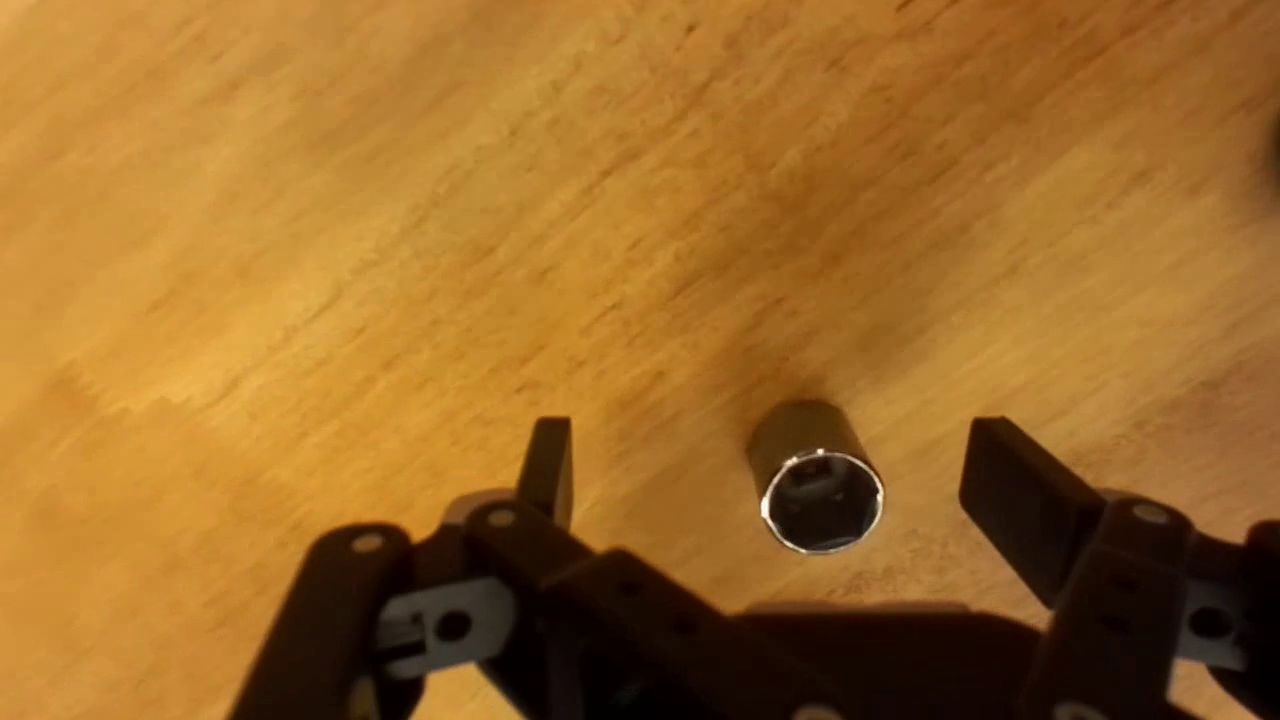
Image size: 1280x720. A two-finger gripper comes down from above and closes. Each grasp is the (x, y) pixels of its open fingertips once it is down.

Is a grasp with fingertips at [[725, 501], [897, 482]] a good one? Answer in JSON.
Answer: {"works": true}

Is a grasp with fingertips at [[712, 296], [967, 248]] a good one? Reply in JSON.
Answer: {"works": false, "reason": "misses"}

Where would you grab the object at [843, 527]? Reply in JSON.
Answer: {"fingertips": [[713, 492], [909, 430]]}

